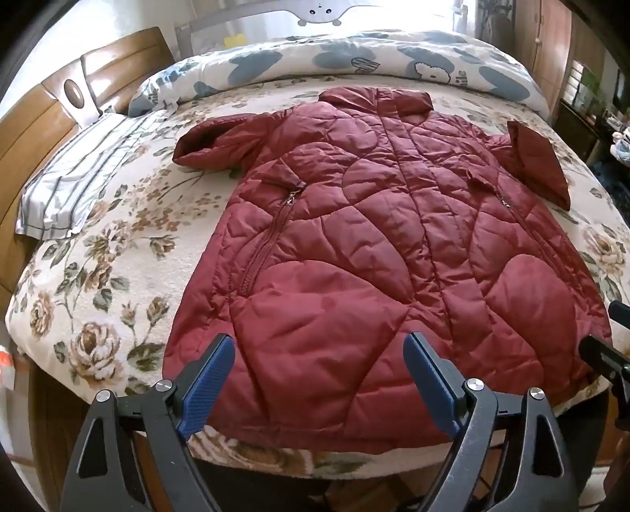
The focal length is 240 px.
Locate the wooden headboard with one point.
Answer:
[36, 130]

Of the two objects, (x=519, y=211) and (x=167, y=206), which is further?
(x=167, y=206)

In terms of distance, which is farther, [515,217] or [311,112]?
[311,112]

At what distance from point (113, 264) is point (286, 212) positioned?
321 mm

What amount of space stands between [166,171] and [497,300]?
61.9cm

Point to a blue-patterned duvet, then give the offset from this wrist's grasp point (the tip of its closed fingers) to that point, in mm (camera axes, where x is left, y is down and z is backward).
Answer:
(354, 59), offset (-144, -763, -527)

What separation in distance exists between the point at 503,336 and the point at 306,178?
0.280m

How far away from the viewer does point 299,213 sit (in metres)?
0.265

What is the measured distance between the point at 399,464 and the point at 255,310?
7.82 inches

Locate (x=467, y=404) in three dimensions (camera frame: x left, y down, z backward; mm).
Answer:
(-54, 50, -64)

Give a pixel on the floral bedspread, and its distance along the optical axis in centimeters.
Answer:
(102, 284), 29.4 centimeters

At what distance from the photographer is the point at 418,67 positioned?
0.643m

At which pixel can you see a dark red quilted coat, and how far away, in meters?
[378,244], 0.228 meters

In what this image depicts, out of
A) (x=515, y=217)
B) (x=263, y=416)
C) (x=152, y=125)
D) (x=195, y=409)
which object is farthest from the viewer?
(x=152, y=125)

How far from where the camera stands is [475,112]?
1.727 feet

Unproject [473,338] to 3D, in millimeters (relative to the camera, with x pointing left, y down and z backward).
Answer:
(-124, 60, -159)

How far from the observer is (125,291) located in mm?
283

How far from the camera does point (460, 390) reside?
6.8 centimetres

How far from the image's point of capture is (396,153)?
33.5cm

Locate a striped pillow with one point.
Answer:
(75,189)

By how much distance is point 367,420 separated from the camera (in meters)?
0.146

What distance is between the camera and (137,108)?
0.739 meters
